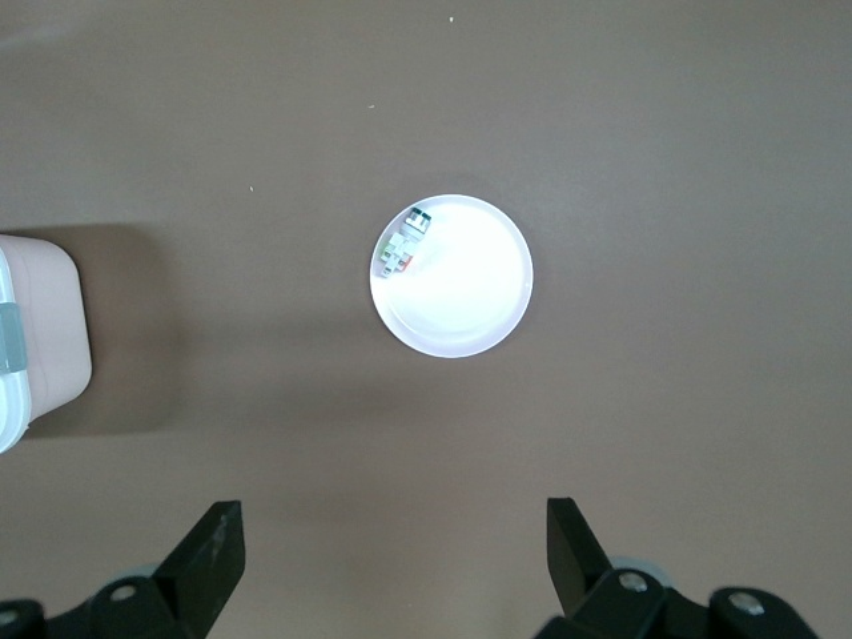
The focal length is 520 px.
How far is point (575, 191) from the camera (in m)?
0.583
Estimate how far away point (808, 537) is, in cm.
62.4
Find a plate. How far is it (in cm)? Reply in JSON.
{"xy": [459, 298], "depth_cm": 60.2}
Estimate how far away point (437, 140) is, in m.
0.582
